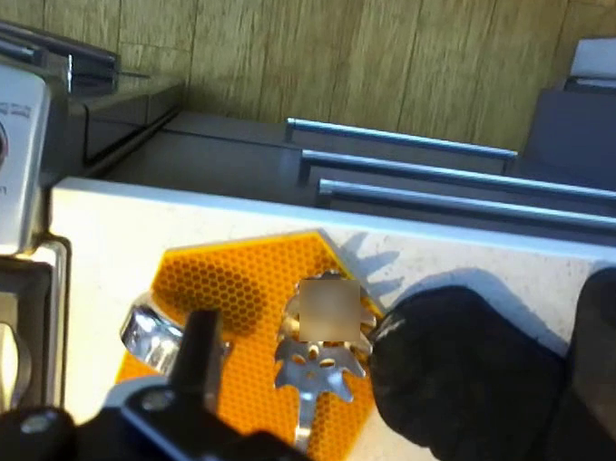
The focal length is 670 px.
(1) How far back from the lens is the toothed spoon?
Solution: 420mm
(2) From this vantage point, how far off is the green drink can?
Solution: I'd need a view that shows the green drink can, and this one doesn't.
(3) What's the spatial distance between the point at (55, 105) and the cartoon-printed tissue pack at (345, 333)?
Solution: This image doesn't seem to have a cartoon-printed tissue pack in it.
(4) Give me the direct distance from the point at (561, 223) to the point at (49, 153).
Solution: 370mm
